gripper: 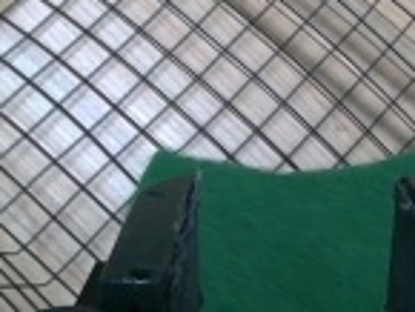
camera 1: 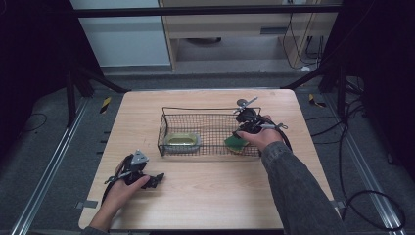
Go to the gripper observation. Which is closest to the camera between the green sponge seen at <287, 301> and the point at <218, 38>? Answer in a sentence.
It looks like the green sponge seen at <287, 301> is nearer.
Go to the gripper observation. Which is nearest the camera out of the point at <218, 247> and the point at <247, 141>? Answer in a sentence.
It looks like the point at <218, 247> is nearer.
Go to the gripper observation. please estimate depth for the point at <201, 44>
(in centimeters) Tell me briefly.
Approximately 21.0 centimeters.
